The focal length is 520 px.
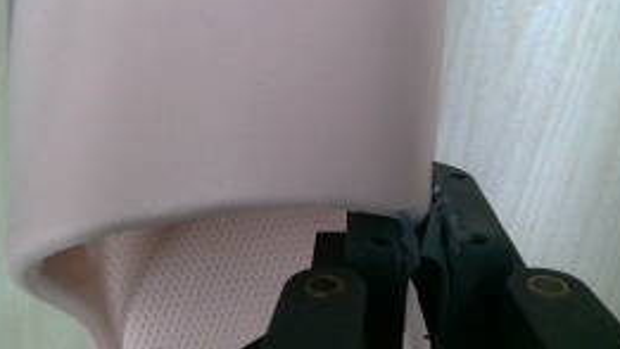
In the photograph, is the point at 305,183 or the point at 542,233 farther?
the point at 542,233

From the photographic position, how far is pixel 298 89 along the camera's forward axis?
0.089 metres

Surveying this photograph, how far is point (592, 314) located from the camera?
2.56 inches

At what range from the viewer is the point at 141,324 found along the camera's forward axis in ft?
0.541

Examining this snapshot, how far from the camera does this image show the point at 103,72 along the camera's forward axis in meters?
0.092

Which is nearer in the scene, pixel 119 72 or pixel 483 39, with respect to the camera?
pixel 119 72

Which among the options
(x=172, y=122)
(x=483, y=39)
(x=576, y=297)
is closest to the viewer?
(x=576, y=297)

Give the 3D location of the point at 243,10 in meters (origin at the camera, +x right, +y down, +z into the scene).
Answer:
(-0.011, -0.028, 0.089)

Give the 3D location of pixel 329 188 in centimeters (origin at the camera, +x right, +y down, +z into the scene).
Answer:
(0.4, 0.3, 8.9)

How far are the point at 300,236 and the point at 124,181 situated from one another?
0.079m

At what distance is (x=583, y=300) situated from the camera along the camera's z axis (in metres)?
0.068

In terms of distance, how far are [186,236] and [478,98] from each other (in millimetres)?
98

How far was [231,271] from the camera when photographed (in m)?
0.163

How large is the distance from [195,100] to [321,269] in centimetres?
3.5

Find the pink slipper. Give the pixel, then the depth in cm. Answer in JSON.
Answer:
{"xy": [224, 62], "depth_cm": 8.9}

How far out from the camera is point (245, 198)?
0.087 m

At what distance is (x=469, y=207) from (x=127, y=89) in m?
0.063

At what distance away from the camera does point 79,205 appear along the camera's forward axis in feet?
0.301
